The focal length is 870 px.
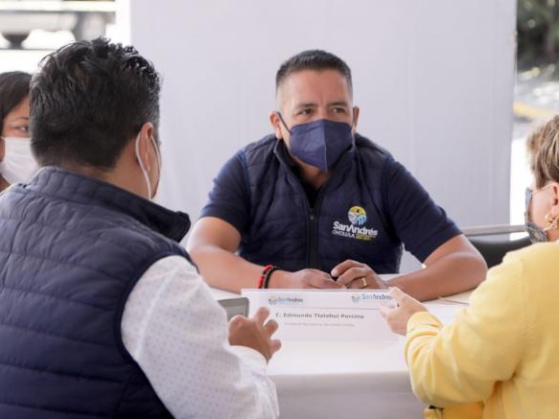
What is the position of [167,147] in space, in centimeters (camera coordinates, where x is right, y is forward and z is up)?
(-52, 402, 29)

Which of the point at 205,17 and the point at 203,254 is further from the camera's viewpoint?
the point at 205,17

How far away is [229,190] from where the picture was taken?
115 inches

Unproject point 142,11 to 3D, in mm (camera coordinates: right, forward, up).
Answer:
(-608, 3867, 880)

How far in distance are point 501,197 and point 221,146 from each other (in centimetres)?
144

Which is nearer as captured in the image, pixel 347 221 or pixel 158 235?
pixel 158 235

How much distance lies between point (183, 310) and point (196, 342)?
0.06m

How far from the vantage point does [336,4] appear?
407cm

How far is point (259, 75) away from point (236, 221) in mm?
1318

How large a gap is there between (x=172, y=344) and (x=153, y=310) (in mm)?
63

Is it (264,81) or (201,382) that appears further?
(264,81)

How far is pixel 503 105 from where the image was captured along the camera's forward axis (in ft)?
14.0

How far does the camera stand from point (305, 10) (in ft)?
13.3

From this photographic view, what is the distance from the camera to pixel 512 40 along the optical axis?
422 cm

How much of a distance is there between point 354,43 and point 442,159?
0.72 meters

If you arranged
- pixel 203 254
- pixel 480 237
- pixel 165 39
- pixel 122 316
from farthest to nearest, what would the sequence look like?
pixel 165 39 > pixel 480 237 > pixel 203 254 > pixel 122 316

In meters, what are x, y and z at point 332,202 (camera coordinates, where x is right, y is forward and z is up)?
(0.17, 2.86, 0.02)

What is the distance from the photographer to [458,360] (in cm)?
171

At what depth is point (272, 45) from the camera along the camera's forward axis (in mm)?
4020

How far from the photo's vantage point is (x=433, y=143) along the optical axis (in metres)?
4.27

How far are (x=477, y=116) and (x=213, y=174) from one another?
4.35 ft

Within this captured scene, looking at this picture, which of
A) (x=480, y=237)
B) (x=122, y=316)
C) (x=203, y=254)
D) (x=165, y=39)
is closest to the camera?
(x=122, y=316)

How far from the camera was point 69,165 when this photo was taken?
153cm
